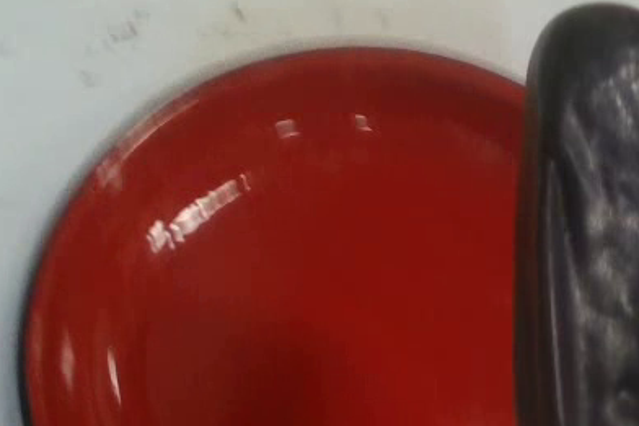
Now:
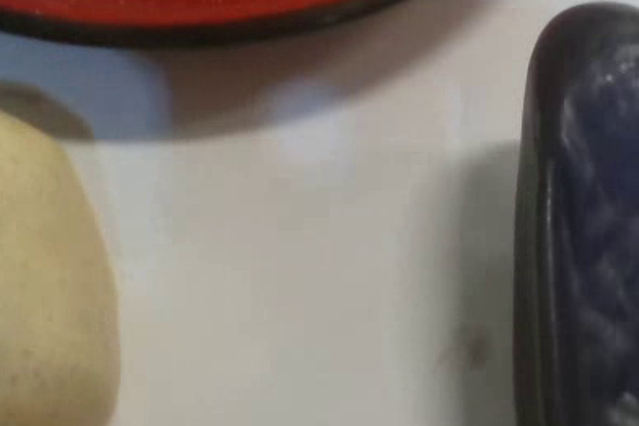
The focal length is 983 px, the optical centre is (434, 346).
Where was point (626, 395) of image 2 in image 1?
moved
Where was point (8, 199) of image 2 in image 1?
out of view
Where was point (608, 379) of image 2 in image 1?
moved
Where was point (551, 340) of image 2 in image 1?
moved
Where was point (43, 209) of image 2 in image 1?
out of view
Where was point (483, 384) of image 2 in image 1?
out of view
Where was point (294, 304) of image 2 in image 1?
out of view
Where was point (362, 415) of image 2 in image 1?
out of view
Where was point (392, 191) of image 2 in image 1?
out of view
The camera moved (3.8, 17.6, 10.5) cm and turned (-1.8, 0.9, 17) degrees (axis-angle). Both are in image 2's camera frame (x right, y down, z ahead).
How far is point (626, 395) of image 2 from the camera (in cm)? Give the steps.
Match in image 1: it moved, so can't triangulate
Depth by eye ≈ 16.9 cm
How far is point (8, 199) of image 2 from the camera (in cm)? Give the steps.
Match in image 1: out of view, so can't triangulate
Depth by eye ≈ 16.1 cm
